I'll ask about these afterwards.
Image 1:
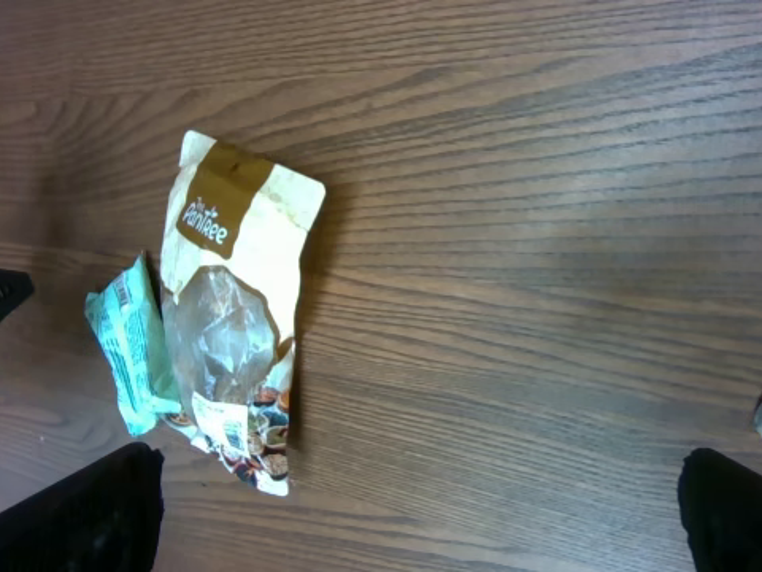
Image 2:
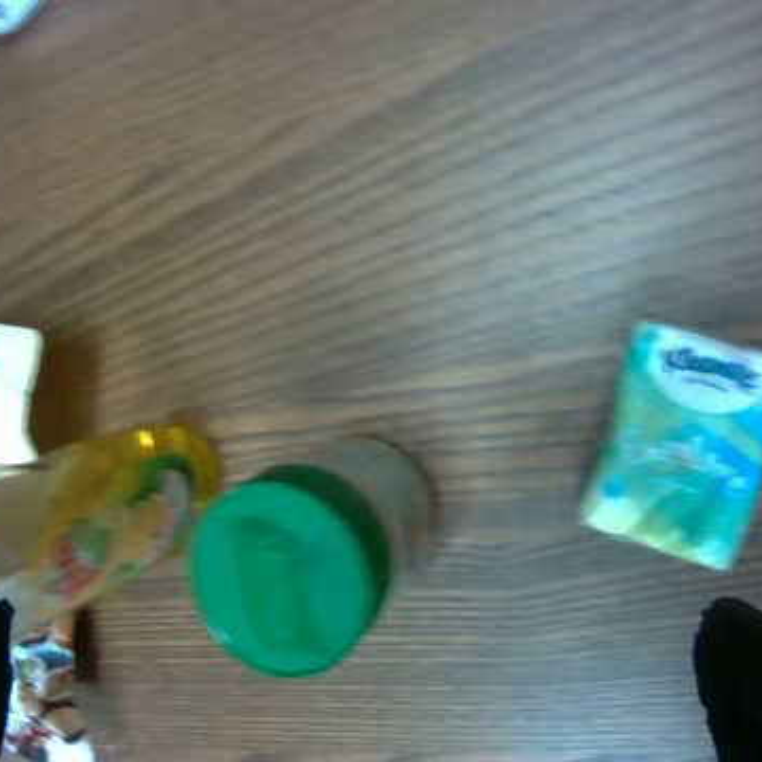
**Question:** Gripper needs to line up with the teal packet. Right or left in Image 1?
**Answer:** left

